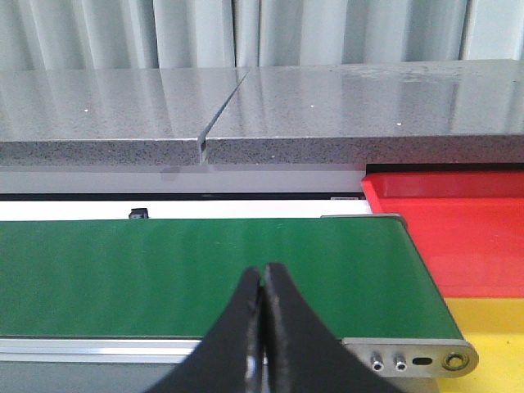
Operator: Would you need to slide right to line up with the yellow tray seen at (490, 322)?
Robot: Yes.
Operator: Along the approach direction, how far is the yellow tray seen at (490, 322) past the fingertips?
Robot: Approximately 176 millimetres.
